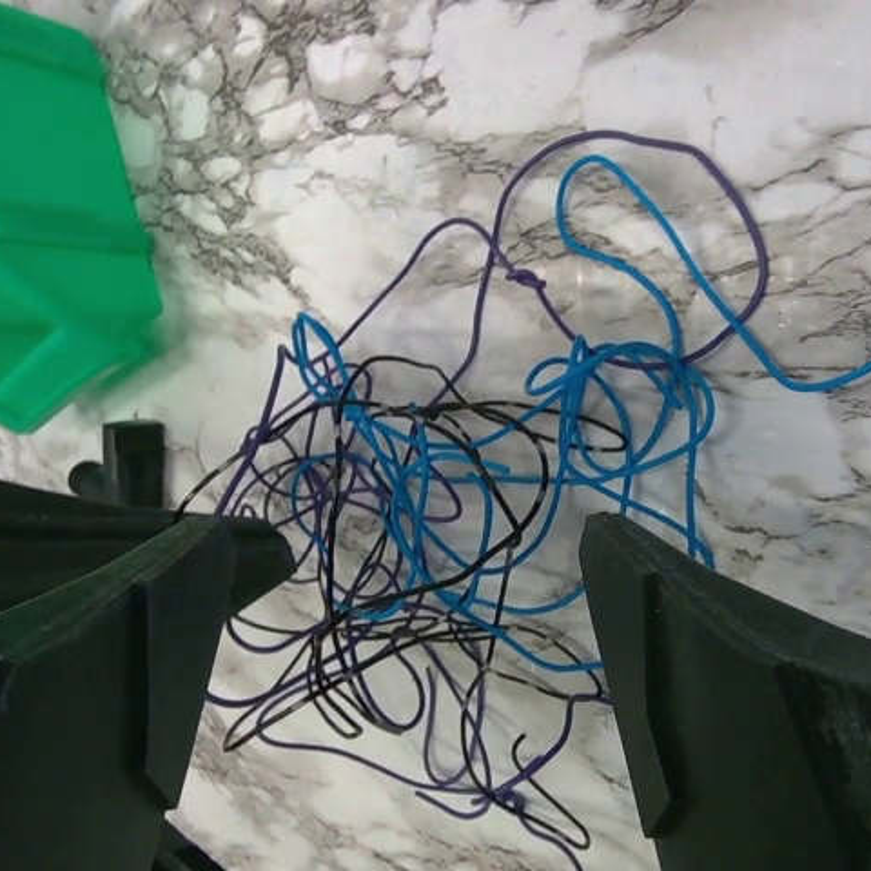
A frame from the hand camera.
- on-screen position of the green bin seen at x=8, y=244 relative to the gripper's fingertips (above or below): above
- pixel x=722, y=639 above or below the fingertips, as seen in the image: below
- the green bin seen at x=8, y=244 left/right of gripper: left
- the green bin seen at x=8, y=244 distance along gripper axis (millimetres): 156
